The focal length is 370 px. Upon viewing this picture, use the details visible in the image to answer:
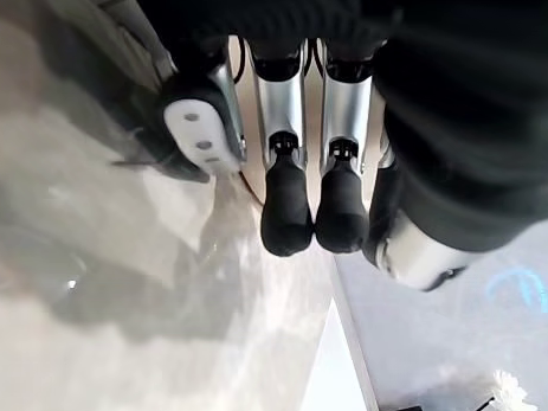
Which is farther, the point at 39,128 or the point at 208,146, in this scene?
the point at 208,146

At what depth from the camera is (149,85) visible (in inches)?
4.41

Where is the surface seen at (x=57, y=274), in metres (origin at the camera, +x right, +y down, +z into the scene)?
(-0.038, 0.012, 0.073)

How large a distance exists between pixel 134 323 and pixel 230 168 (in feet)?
0.161

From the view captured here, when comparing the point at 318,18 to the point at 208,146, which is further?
the point at 208,146

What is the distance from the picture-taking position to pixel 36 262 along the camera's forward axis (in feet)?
0.228

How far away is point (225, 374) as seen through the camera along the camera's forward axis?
11.6 centimetres

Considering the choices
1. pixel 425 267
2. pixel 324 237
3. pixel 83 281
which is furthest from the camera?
pixel 324 237

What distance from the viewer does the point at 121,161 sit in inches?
3.70

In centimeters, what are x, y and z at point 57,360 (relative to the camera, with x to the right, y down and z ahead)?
(-3.7, 2.7, 6.9)

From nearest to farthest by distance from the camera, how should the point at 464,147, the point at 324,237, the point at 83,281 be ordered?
1. the point at 464,147
2. the point at 83,281
3. the point at 324,237

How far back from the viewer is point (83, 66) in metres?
0.090

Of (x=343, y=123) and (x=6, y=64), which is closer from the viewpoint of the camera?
(x=6, y=64)

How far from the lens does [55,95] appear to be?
3.20 inches

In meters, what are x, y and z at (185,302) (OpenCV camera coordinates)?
(-0.024, 0.027, 0.106)

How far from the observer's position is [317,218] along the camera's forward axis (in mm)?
123

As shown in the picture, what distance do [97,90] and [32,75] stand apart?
15 millimetres

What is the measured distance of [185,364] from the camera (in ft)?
0.330

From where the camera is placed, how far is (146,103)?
0.356ft

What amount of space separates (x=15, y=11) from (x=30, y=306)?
2.19 inches

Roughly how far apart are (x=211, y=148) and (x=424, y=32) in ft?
0.211

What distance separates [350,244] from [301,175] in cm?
3.5

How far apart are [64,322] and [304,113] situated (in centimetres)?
9.6
